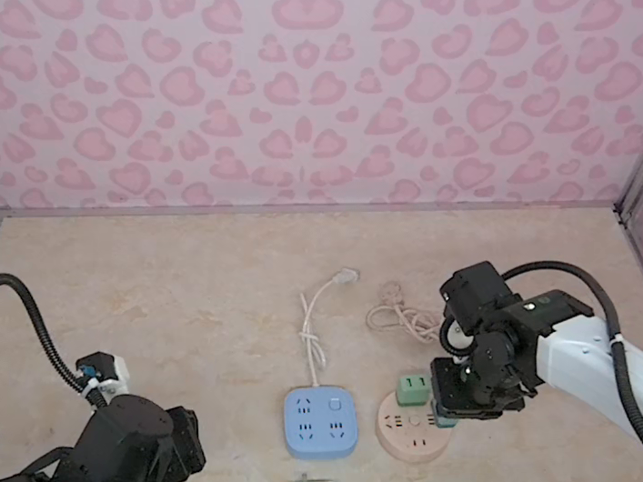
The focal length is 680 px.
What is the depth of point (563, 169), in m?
1.211
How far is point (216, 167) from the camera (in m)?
1.205
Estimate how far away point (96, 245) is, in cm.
121.0
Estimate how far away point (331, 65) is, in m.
1.048
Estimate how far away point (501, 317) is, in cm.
64.2
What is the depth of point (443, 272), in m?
1.142
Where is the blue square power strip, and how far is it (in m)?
(321, 422), 0.933 m
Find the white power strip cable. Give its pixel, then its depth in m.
(348, 276), 1.112 m
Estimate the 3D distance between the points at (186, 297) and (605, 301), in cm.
66.0
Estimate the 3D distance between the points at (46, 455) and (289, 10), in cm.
70.6
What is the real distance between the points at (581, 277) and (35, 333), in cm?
56.2
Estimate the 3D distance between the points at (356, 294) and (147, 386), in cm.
36.3
